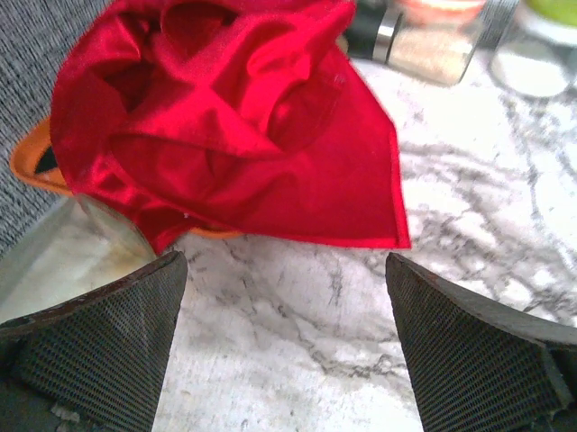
1. Tell me whether the red cloth at (221, 112) has to head closer to the camera or farther from the camera to reach the spice jar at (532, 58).
[A] closer
[B] farther
[B] farther
2. gripper close to the spice jar: should it move right or left to line up?
[A] left
[B] right
[B] right
3. Should the red cloth at (221, 112) go left or right, in this view, to end up in line with the gripper?
[A] right
[B] left
[A] right
